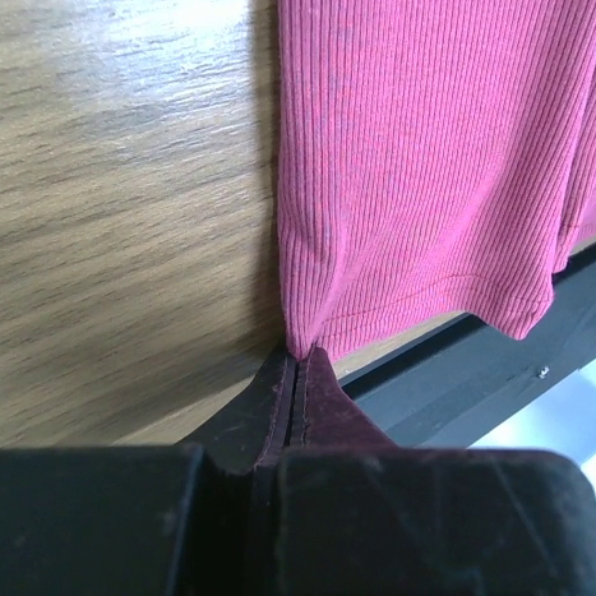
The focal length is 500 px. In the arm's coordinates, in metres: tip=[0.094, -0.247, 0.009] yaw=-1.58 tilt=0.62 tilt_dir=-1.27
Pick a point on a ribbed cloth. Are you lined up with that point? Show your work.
Ribbed cloth: pixel (474, 126)
Going straight down, the gripper lands at: (294, 347)
Offset right in the picture ≈ 0.051 m
Offset up in the picture ≈ 0.059 m
Picture right, in the arm's axes = (cos(yaw), sin(yaw)) = (cos(-1.58), sin(-1.58)) = (-0.009, -1.000)
Picture up, in the arm's axes = (-sin(yaw), cos(yaw)) = (1.000, -0.009)
Move = offset right * picture right + offset up * picture up = 0.051 * (-0.009, -1.000) + 0.059 * (1.000, -0.009) = (0.059, -0.052) m
New position = tip + move = (0.094, -0.247) + (0.059, -0.052) = (0.153, -0.299) m
Distance to move = sqrt(0.059^2 + (-0.052)^2) = 0.079 m
Lined up (within 0.02 m)? 0.079 >= 0.02, so no
